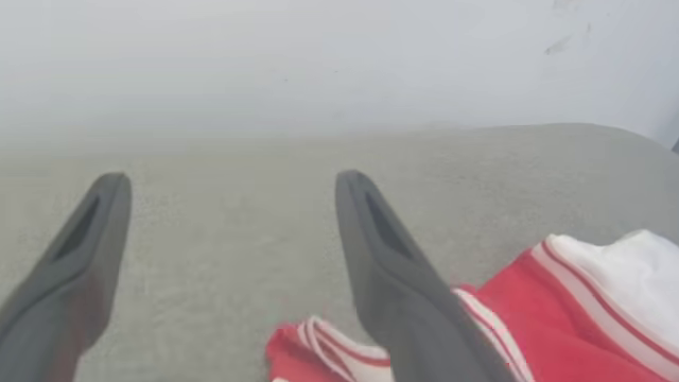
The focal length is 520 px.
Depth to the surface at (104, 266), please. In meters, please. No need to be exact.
0.08
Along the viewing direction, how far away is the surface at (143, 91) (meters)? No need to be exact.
0.53
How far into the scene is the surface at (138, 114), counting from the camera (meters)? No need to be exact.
0.55
